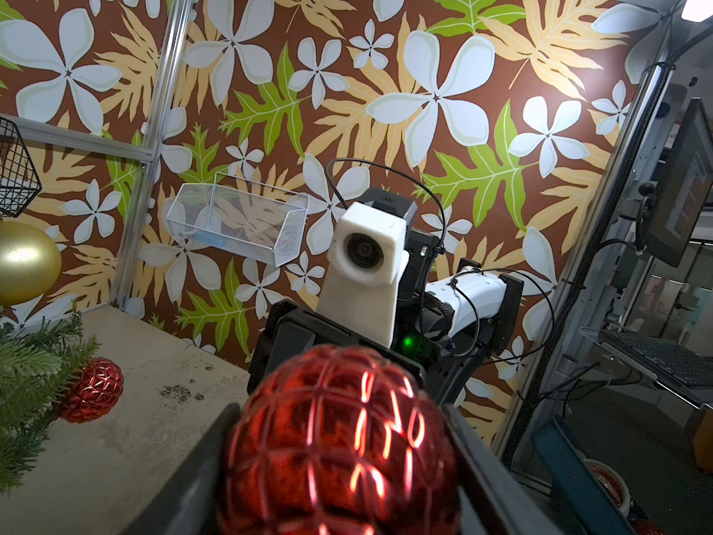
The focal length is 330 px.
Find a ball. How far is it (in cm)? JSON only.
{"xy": [339, 446], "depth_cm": 6.1}
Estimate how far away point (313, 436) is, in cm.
6.2
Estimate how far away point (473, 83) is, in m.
0.677
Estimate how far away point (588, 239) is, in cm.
63.1
